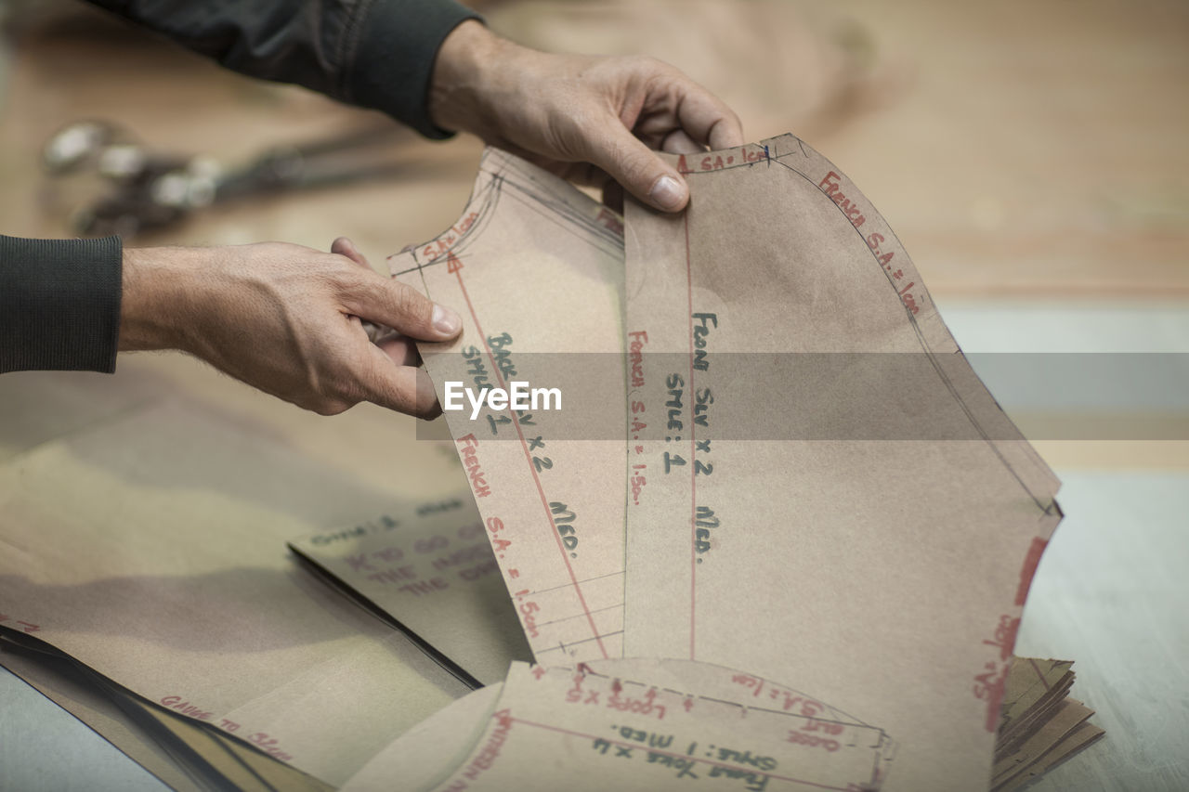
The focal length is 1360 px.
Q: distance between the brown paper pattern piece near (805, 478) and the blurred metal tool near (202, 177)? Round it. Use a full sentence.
The brown paper pattern piece near (805, 478) and the blurred metal tool near (202, 177) sit about 71 centimetres from each other.
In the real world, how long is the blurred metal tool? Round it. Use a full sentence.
The longest side of the blurred metal tool is approximately 30 centimetres.
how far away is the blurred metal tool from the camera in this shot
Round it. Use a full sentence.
The blurred metal tool lies at roughly 112 centimetres from the camera.
